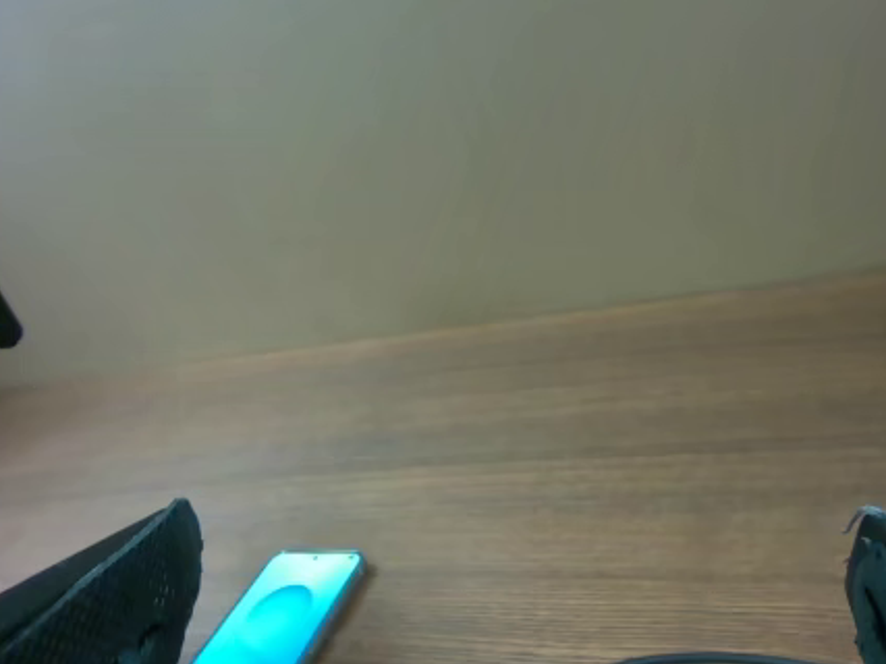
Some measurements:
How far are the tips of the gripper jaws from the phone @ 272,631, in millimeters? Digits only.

329

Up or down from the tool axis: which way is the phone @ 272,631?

down

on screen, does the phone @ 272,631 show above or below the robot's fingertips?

below

